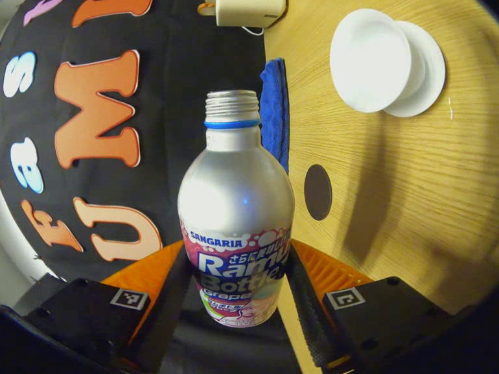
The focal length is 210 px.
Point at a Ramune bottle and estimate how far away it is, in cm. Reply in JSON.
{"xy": [236, 212], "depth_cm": 8.8}
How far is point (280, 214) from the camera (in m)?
0.095
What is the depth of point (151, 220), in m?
0.535
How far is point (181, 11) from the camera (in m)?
0.479
